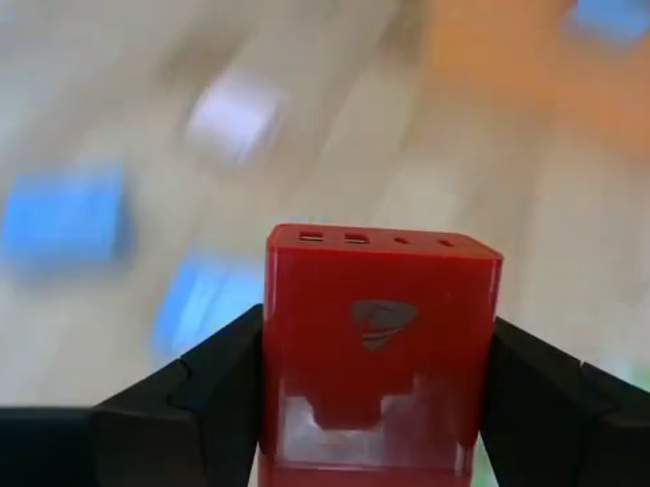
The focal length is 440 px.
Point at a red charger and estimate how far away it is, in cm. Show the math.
Pixel: (379, 295)
Opposite edges: (263, 354), (485, 364)
Apparent size = √((485 − 263)² + (364 − 354)²) = 222 px
Physical size ≈ 4.3 cm
Depth = focal length × physical size ÷ apparent size = 440 × 4.3 ÷ 222 = 8.5 cm
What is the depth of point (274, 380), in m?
0.084
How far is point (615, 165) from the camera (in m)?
0.298
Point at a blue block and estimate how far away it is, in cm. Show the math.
Pixel: (67, 229)
Opposite edges: (60, 174), (66, 267)
Apparent size = √((66 − 60)² + (267 − 174)²) = 93 px
Physical size ≈ 4.9 cm
Depth = focal length × physical size ÷ apparent size = 440 × 4.9 ÷ 93 = 23.2 cm
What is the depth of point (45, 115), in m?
0.283
